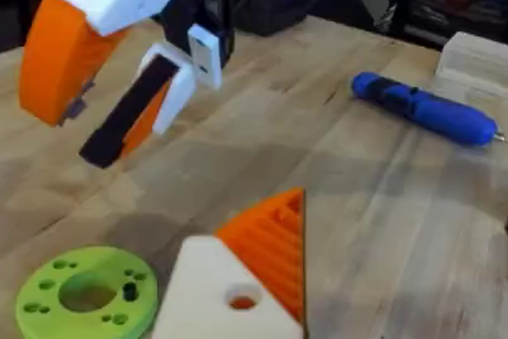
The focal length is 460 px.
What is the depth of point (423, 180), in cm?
51.1
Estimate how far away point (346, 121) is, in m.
0.598
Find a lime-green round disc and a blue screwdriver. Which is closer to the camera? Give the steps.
Lime-green round disc: at (88, 303), depth ≈ 31.8 cm
Blue screwdriver: at (425, 107), depth ≈ 59.1 cm
Compare the depths: 31.8 < 59.1
Closer: lime-green round disc
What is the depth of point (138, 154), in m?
0.473
